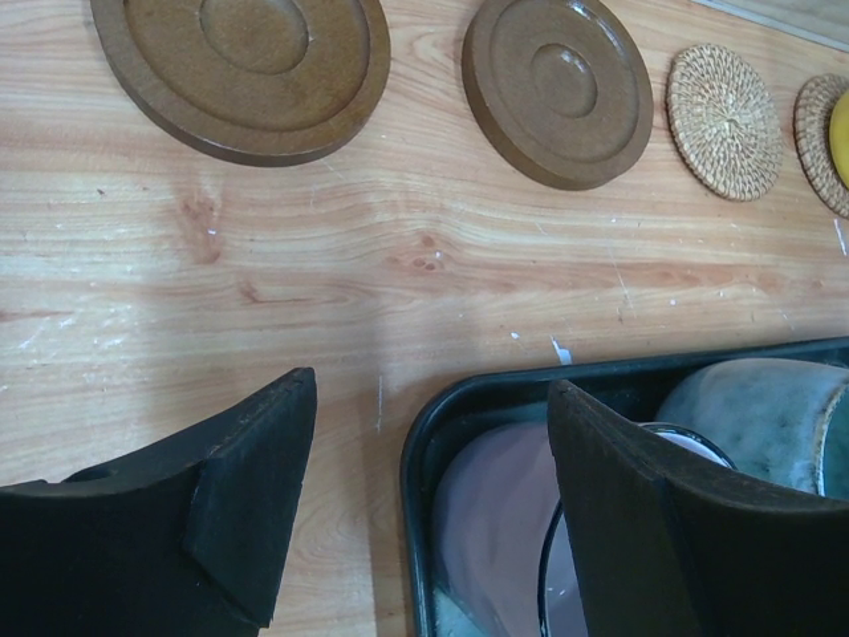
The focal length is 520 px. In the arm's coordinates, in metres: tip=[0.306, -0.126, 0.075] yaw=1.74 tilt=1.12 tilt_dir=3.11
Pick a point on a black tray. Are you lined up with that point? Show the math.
Black tray: pixel (482, 404)
Where the gripper would land if lowered straight down: (369, 398)
Offset right in the picture ≈ 0.047 m
Offset up in the picture ≈ 0.000 m
Picture right, in the arm's axes = (cos(yaw), sin(yaw)) = (cos(1.74), sin(1.74)) = (-0.168, 0.986)
Picture up, in the arm's axes = (-sin(yaw), cos(yaw)) = (-0.986, -0.168)
Move = offset right · picture right + offset up · picture up = 0.047 · (-0.168, 0.986) + 0.000 · (-0.986, -0.168) = (-0.008, 0.046) m
Target = tip + move = (0.306, -0.126) + (-0.008, 0.046) = (0.298, -0.080) m
Distance to move = √((-0.008)² + 0.046²) = 0.047 m
Lined up (within 0.02 m)? 0.047 ≥ 0.02, so no
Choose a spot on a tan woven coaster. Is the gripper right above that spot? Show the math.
Tan woven coaster: pixel (723, 118)
Where the gripper would land if lowered straight down: (369, 398)
Offset right in the picture ≈ 0.206 m
Offset up in the picture ≈ 0.176 m
Picture right, in the arm's axes = (cos(yaw), sin(yaw)) = (cos(1.74), sin(1.74)) = (-0.168, 0.986)
Picture up, in the arm's axes = (-sin(yaw), cos(yaw)) = (-0.986, -0.168)
Move = offset right · picture right + offset up · picture up = 0.206 · (-0.168, 0.986) + 0.176 · (-0.986, -0.168) = (-0.208, 0.174) m
Target = tip + move = (0.306, -0.126) + (-0.208, 0.174) = (0.098, 0.048) m
Distance to move = √((-0.208)² + 0.174²) = 0.271 m
Lined up (within 0.02 m)? 0.271 ≥ 0.02, so no
